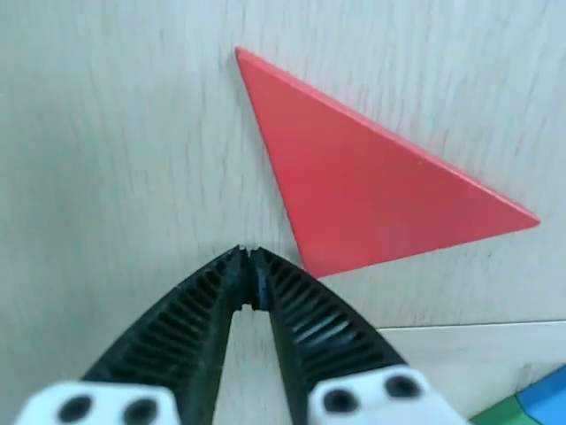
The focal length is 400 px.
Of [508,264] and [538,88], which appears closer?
[538,88]

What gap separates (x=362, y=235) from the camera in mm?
124

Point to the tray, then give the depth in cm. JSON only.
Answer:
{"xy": [460, 348], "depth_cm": 15.0}

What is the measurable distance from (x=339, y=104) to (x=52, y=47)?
3.00 inches

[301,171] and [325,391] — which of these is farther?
[301,171]

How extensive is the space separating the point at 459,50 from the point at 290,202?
0.061 metres

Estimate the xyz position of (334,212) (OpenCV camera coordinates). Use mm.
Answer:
(17, 2, 121)

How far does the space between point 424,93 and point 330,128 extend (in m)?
0.027

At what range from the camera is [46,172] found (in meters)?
0.121

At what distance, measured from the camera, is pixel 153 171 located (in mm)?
120

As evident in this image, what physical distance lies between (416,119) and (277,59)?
42 millimetres

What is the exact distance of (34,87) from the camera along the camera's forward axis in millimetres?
108

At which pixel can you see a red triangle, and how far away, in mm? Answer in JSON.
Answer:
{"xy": [371, 189], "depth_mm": 118}

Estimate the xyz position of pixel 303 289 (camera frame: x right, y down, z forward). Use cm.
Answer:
(0.7, 2.2, 10.9)

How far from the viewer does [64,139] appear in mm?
115

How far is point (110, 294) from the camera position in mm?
142

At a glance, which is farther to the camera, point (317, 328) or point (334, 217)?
point (334, 217)

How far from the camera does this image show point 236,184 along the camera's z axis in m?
0.122

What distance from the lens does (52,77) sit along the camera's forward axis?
0.107 meters
